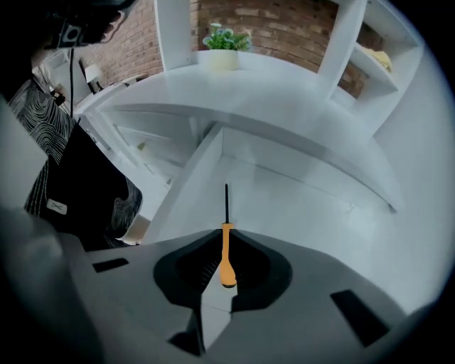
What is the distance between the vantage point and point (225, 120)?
0.123m

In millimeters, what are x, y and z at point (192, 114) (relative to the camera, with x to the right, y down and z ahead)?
(-43, -87, 130)

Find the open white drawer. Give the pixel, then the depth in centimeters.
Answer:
(292, 207), 18.4 centimeters

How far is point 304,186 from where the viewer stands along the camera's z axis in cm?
19.9

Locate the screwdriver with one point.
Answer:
(226, 251)

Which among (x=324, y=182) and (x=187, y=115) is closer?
(x=187, y=115)

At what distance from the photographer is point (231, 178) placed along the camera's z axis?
0.198m

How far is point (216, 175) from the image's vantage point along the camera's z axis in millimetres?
199

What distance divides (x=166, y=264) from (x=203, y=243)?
0.115 feet

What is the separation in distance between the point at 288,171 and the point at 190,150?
0.202m

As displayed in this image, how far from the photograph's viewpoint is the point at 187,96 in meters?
0.118

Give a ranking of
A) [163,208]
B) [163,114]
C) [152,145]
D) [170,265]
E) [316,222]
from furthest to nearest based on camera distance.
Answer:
[152,145], [316,222], [163,114], [163,208], [170,265]

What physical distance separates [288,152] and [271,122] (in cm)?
6.7

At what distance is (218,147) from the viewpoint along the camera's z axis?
0.613 ft

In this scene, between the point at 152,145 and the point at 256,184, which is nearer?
the point at 256,184

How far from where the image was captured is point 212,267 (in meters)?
0.086

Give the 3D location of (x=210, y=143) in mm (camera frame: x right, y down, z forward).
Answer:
(-21, -53, 156)

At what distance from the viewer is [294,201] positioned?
0.621ft

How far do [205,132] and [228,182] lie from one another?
98mm
